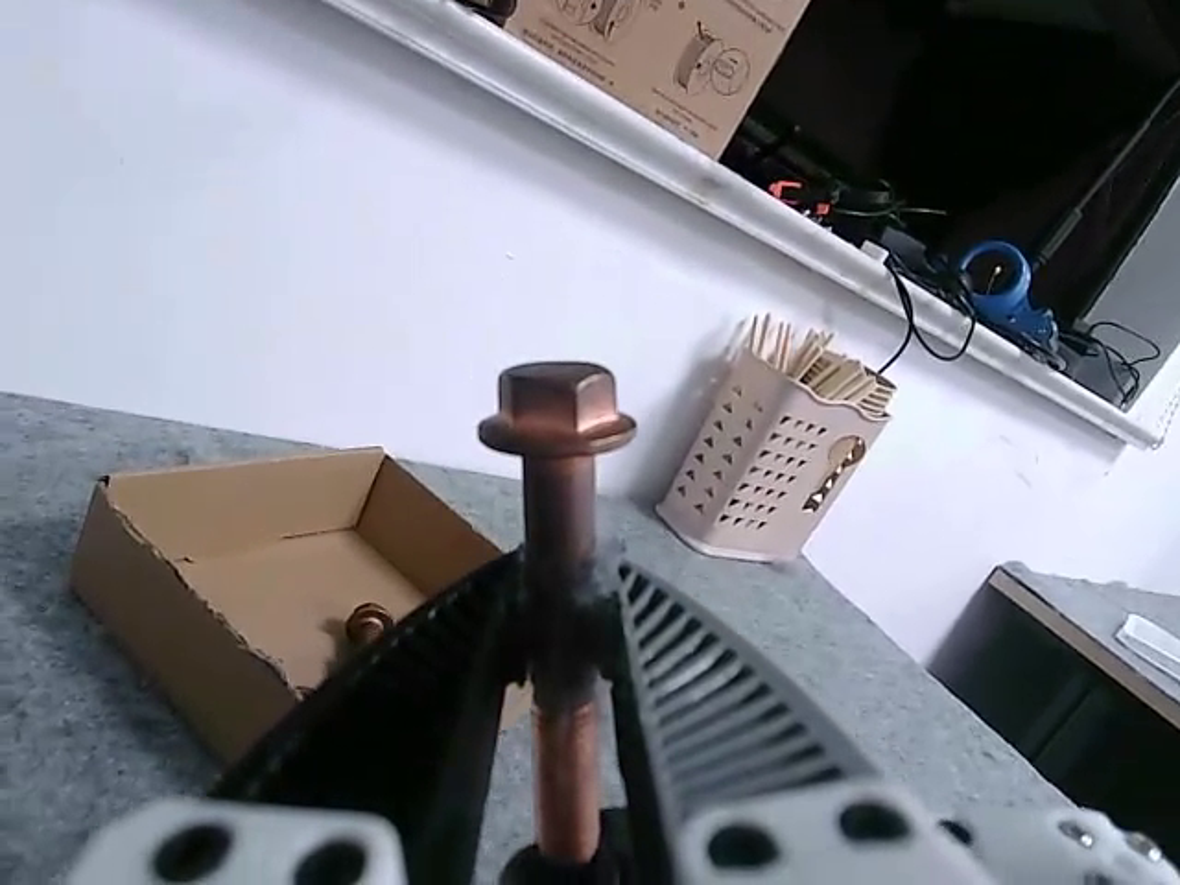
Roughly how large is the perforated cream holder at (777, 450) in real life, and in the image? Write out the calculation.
Real size ≈ 15.0 cm
Opposite edges: (724, 555), (810, 390)
Size in the image = √((810 - 724)² + (555 - 390)²) = 186 px
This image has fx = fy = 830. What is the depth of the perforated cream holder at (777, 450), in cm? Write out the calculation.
Distance from the camera = focal length × real size / size in the image = 830 × 15.0 / 186 = 66.9 cm
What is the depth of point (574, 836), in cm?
12.5
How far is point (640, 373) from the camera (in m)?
0.627
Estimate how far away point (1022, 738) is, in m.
1.136
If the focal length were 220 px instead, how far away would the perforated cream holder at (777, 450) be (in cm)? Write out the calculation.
Distance from the camera = focal length × real size / size in the image = 220 × 15.0 / 186 = 17.7 cm
